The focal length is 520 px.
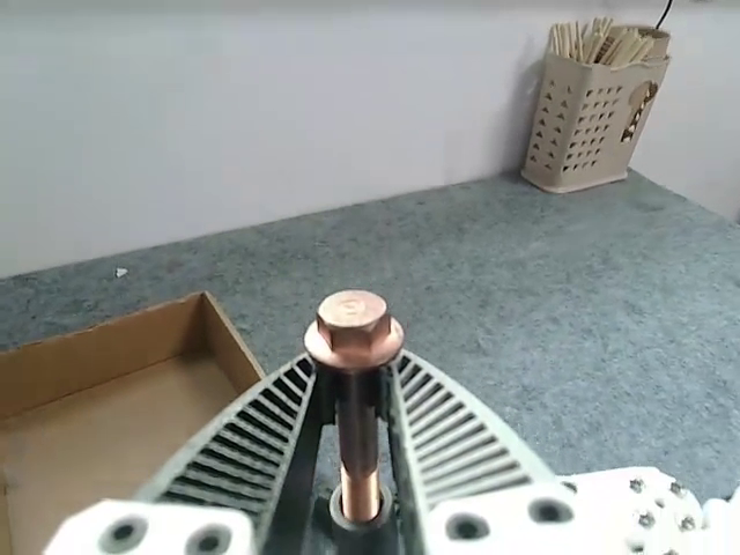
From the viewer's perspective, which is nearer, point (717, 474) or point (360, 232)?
point (717, 474)

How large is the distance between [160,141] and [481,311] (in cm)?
31.6

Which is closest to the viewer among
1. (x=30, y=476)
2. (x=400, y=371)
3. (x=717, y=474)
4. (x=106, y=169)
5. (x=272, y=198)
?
(x=400, y=371)

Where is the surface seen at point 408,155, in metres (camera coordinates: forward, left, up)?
(0.599, -0.045, 0.141)

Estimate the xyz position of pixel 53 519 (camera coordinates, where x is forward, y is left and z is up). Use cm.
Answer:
(28.6, 17.4, -13.3)

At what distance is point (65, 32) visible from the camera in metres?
0.38

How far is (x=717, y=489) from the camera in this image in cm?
33.5

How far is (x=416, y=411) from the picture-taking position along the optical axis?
0.10m

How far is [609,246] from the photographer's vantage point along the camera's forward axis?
1.860 feet

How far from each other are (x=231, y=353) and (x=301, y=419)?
263mm

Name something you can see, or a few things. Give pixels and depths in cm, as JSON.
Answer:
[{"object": "bolt", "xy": [353, 328], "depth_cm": 11.4}]

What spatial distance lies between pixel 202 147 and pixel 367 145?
17.4cm

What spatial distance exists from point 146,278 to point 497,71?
43.7cm

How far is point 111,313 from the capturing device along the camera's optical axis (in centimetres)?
42.3

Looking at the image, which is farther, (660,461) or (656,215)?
(656,215)

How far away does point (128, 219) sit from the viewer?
0.48m

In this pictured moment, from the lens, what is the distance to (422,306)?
0.46 meters

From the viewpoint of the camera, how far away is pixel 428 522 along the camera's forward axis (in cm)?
7.3
